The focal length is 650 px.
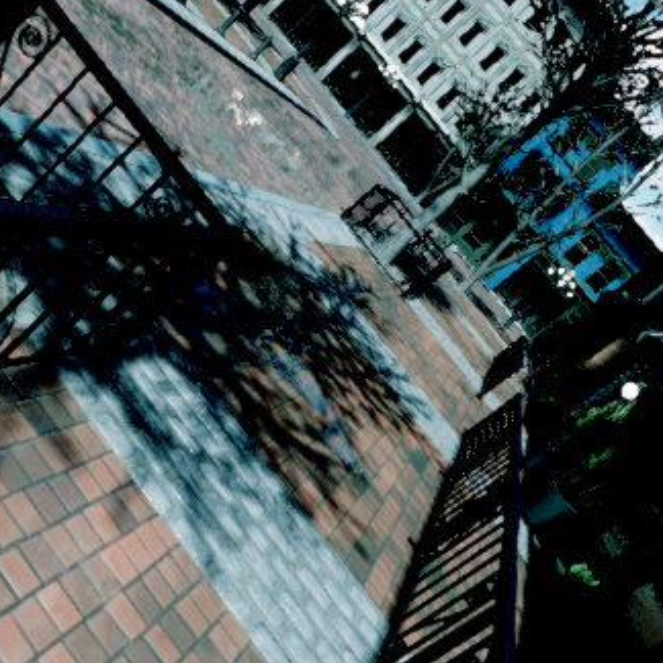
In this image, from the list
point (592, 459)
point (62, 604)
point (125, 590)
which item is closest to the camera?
point (62, 604)

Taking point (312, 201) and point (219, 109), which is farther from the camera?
point (312, 201)

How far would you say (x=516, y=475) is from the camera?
209 inches

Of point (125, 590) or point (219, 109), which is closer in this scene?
point (125, 590)

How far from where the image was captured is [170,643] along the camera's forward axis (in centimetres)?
287

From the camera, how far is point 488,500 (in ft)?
17.2

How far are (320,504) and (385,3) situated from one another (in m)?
37.6

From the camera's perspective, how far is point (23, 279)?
12.3 feet

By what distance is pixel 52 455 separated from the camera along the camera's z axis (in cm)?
307

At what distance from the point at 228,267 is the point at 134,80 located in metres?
3.67

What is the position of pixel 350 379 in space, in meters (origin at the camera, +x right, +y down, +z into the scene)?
(0.23, 0.52, 7.12)

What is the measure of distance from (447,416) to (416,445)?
2162mm

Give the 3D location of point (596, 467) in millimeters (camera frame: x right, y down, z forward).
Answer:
(3581, 1829, 8602)

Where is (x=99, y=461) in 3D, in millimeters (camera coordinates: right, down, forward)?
(-1130, 638, 3277)

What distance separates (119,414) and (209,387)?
100 centimetres

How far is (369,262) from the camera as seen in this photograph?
1256cm

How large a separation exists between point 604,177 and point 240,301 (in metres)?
32.5

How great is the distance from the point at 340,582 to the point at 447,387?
6.80 meters

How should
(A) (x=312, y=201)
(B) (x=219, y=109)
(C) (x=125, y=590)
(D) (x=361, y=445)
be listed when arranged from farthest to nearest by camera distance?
(A) (x=312, y=201)
(B) (x=219, y=109)
(D) (x=361, y=445)
(C) (x=125, y=590)

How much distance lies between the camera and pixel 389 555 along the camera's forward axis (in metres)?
5.06

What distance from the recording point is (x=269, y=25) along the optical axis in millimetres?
34664

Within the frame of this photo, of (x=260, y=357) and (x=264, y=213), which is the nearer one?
(x=260, y=357)

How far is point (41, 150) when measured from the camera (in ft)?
16.2
